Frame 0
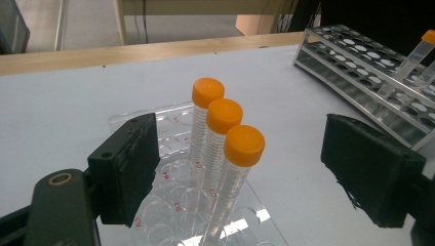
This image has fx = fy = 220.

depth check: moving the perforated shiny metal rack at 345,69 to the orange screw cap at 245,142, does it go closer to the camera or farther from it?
closer
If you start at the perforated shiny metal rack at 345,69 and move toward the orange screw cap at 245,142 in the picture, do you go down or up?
down
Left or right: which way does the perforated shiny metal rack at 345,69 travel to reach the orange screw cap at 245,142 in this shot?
left
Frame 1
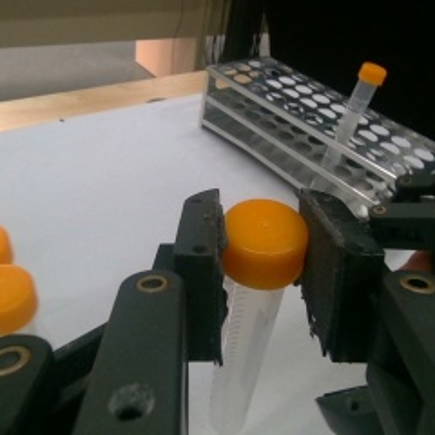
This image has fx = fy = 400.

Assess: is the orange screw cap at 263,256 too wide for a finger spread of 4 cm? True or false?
false
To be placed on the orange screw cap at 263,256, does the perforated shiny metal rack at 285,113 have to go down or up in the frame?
down
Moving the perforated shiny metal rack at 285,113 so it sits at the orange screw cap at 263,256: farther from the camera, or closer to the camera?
closer
